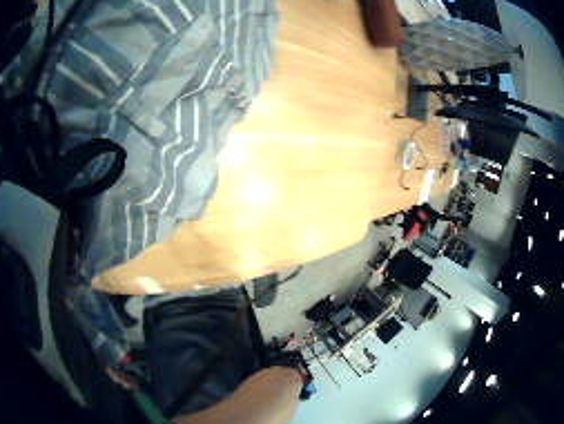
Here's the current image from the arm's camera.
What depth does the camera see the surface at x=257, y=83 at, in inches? Roughly 8.4 inches from the viewpoint.
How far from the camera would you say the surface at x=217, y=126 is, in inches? Its depth is about 8.2 inches.
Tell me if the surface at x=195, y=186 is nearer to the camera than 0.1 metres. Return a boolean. false
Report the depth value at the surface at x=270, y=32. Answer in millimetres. I'd say 175 millimetres.
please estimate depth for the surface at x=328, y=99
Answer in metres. About 0.300 metres from the camera.
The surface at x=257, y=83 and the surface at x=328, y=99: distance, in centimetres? ~16.5 centimetres
